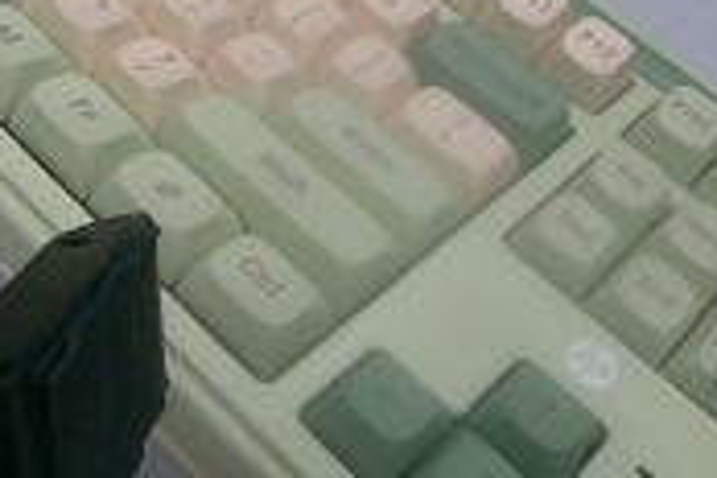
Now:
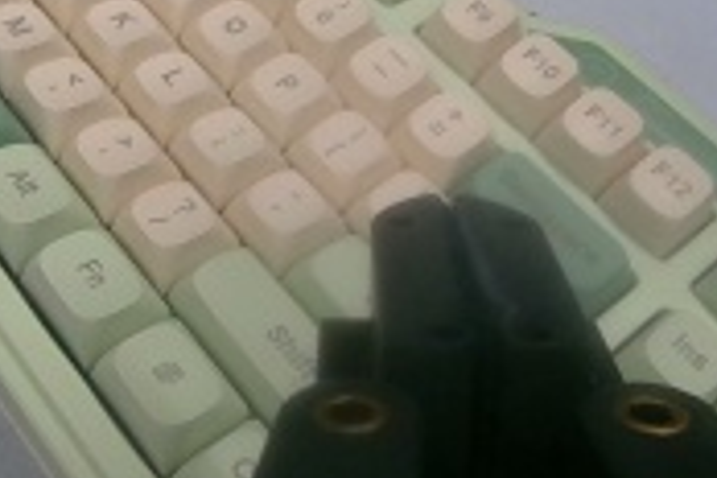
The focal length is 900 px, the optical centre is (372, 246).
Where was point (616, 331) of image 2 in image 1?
[562, 169]
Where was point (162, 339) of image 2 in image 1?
[158, 163]
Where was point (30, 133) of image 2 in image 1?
out of view
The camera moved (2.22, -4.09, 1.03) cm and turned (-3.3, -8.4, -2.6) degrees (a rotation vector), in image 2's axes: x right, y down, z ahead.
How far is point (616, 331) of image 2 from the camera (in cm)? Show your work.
In image 1: (562, 169)
Lens distortion: small
Without the rotation = (562, 169) rotated by (3.3, 8.4, 2.6) degrees = (712, 124)
Disparity in y = 124 - 331 = -207 px
Pixels from centre = 124 - 246 = -122 px
Depth = (focal length * move down - pixels from centre * move ahead) / disparity = (900 * (-4.09) - (-122) * 1.03) / (-207) = (-3681 - (-125.66)) / (-207) = -3555.34 / (-207) = 17.2 cm
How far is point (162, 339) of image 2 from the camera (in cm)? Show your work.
In image 1: (158, 163)
Lens distortion: small
Without the rotation = (158, 163) rotated by (3.3, 8.4, 2.6) degrees = (298, 106)
Disparity in y = 106 - 339 = -233 px
Pixels from centre = 106 - 246 = -140 px
Depth = (focal length * move down - pixels from centre * move ahead) / disparity = (900 * (-4.09) - (-140) * 1.03) / (-233) = (-3681 - (-144.2)) / (-233) = -3536.8 / (-233) = 15.2 cm
